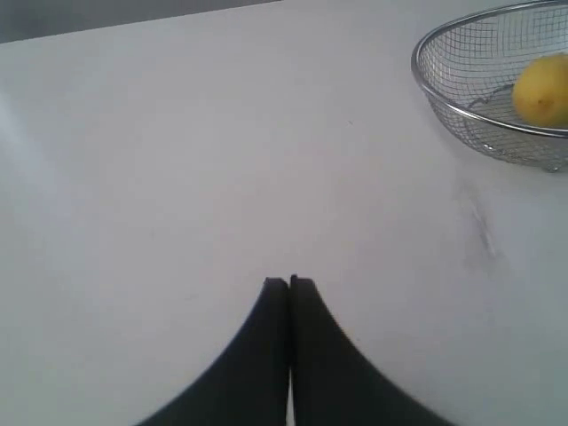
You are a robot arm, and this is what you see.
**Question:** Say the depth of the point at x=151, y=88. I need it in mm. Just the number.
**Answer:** 506

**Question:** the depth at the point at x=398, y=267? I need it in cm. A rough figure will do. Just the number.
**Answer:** 28

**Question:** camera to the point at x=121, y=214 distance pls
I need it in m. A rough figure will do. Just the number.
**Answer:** 0.35

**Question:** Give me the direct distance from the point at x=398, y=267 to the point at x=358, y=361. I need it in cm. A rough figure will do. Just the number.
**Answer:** 21

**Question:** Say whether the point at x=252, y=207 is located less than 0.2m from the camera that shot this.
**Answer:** No.

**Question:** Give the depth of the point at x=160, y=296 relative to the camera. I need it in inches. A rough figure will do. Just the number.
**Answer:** 11

